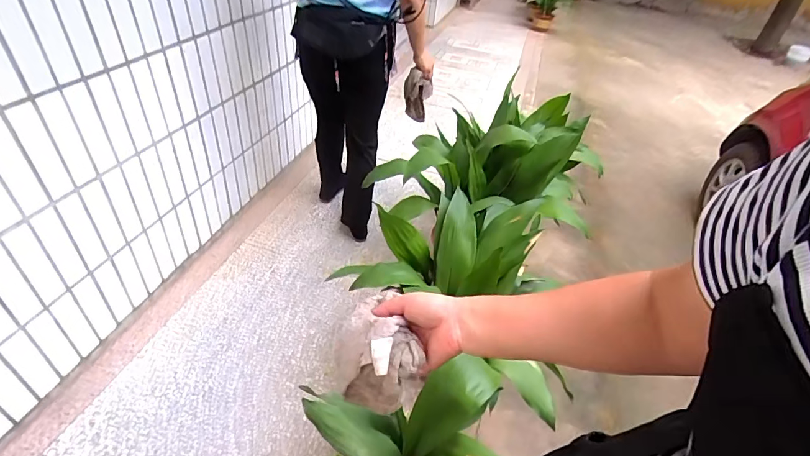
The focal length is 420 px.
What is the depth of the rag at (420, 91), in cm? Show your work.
Edge pixels: (422, 72), (409, 117)
True size ≈ 19.2 cm
Apparent size = √((422 − 409)² + (117 − 72)²) = 47 px
Distance from the camera = focal length × true size / apparent size = 420 × 19.2 / 47 = 171.6 cm
